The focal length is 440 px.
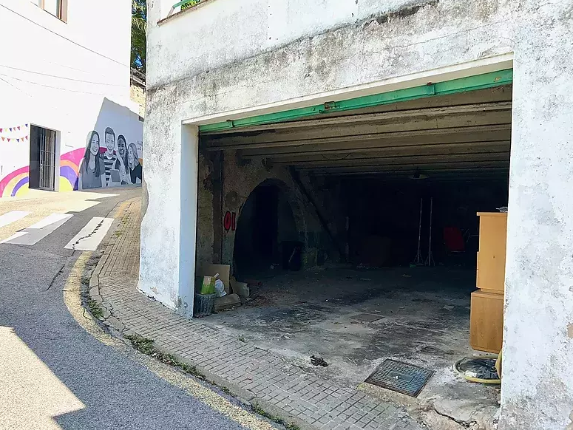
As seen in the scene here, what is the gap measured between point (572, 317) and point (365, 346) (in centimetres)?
286

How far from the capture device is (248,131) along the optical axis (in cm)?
669

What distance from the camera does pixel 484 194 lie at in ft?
47.8

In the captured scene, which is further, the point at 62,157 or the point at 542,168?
the point at 62,157

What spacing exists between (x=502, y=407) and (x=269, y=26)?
4.48m

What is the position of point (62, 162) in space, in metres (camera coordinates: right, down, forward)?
(-9.07, -2.11, 17.53)

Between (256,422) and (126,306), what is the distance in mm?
3582

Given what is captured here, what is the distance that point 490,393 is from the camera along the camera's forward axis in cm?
392

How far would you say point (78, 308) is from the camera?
620cm

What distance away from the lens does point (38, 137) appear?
55.4ft

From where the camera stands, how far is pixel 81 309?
6.19 meters

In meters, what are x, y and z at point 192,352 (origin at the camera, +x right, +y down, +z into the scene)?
(-1.08, 1.57, 5.00)

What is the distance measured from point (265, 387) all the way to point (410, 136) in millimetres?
3988

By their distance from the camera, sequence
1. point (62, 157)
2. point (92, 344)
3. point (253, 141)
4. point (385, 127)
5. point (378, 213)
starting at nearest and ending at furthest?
point (92, 344)
point (385, 127)
point (253, 141)
point (378, 213)
point (62, 157)

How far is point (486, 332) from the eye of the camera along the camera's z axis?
4.82m

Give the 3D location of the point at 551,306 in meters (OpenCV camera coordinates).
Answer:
(1.79, 0.62, 2.98)

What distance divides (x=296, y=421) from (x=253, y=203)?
914 centimetres

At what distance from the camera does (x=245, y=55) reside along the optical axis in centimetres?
540

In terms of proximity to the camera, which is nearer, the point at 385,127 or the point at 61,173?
the point at 385,127

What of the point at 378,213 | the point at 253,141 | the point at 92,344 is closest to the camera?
the point at 92,344

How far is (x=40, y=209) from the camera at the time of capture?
13271 millimetres

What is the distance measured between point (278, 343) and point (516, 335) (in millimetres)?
2993

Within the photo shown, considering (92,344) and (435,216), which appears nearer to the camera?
(92,344)
